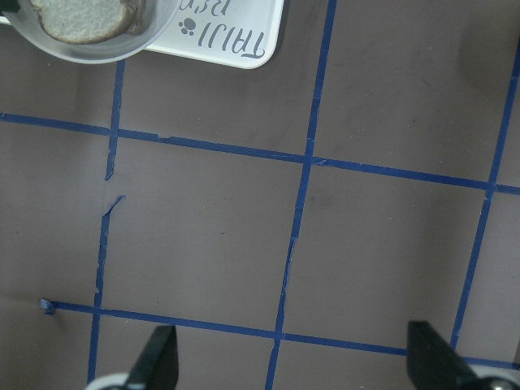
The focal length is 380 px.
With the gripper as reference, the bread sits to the left.
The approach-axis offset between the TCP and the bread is 19.8 centimetres.
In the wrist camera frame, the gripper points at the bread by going up.
